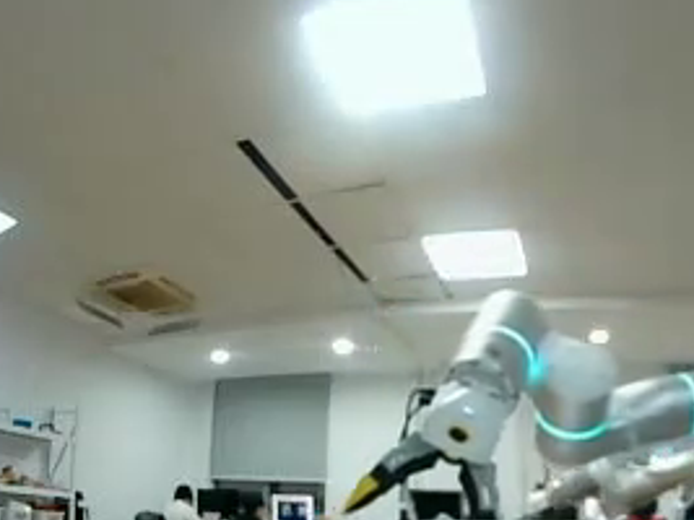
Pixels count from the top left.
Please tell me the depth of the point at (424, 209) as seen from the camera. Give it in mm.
3146 mm, roughly.

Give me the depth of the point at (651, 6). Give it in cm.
Approximately 163.5 cm.

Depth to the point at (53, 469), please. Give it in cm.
Approximately 438.7 cm.

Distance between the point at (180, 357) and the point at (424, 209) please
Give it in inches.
Roughly 132.3 in in a straight line.

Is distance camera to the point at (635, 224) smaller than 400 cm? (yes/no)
yes

